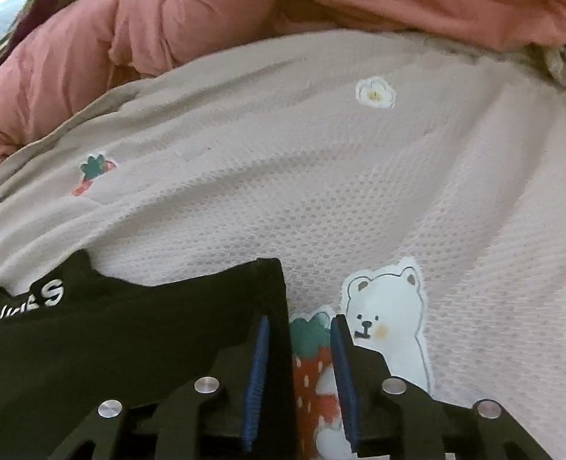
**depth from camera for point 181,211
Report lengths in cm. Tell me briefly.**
About 20.6 centimeters from the camera.

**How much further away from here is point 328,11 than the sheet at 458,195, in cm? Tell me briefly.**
Around 16.1 centimeters, I think.

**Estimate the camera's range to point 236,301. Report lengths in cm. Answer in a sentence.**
Point 236,301 sits about 14.6 centimeters away.

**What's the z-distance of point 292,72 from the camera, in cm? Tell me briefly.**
Looks like 29.1 centimeters.

